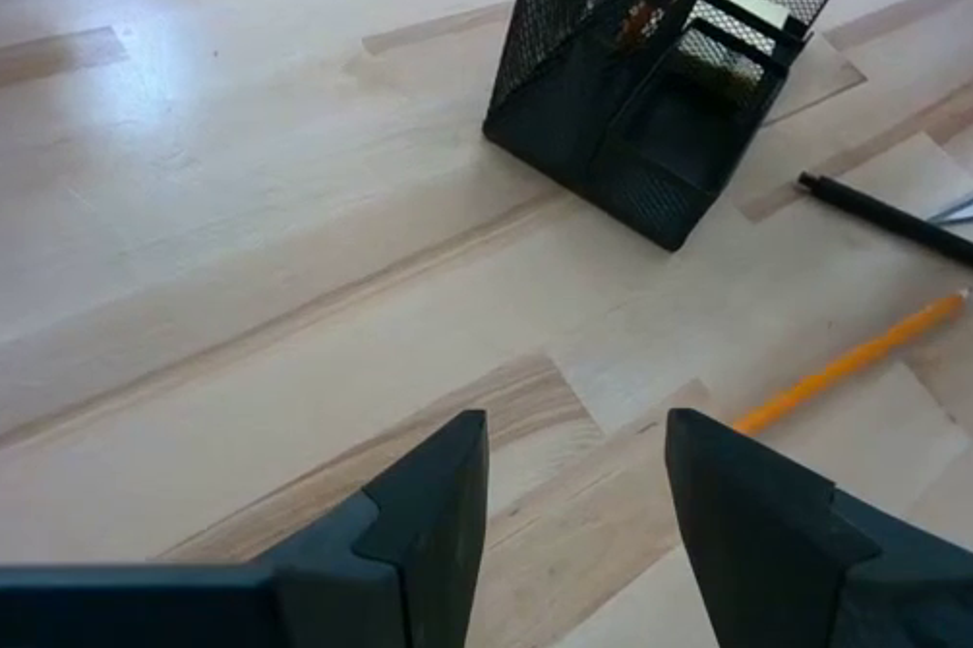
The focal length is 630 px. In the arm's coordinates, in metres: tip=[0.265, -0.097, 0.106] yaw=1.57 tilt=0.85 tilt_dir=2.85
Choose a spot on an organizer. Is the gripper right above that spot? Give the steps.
Organizer: at (600, 80)
Going straight down, the gripper lands at: (453, 527)
Gap right in the picture ≈ 0.064 m
Gap up in the picture ≈ 0.214 m
Picture right, in the arm's axes = (cos(yaw), sin(yaw)) = (cos(1.57), sin(1.57)) = (0.001, 1.000)
Picture up, in the arm's axes = (-sin(yaw), cos(yaw)) = (-1.000, 0.001)
Move = gap right × picture right + gap up × picture up = 0.064 × (0.001, 1.000) + 0.214 × (-1.000, 0.001) = (-0.214, 0.064) m
Target = tip + move = (0.265, -0.097) + (-0.214, 0.064) = (0.051, -0.033) m
Distance to move = √((-0.214)² + 0.064²) = 0.223 m
Lined up (within 0.02 m)? 0.223 ≥ 0.02, so no
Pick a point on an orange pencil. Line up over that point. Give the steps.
Orange pencil: at (944, 310)
Going straight down, the gripper lands at: (453, 527)
Gap right in the picture ≈ 0.231 m
Gap up in the picture ≈ 0.105 m
Picture right, in the arm's axes = (cos(yaw), sin(yaw)) = (cos(1.57), sin(1.57)) = (0.001, 1.000)
Picture up, in the arm's axes = (-sin(yaw), cos(yaw)) = (-1.000, 0.001)
Move = gap right × picture right + gap up × picture up = 0.231 × (0.001, 1.000) + 0.105 × (-1.000, 0.001) = (-0.105, 0.231) m
Target = tip + move = (0.265, -0.097) + (-0.105, 0.231) = (0.160, 0.134) m
Distance to move = √((-0.105)² + 0.231²) = 0.254 m
Lined up before the move (within 0.02 m)? 0.254 ≥ 0.02, so no
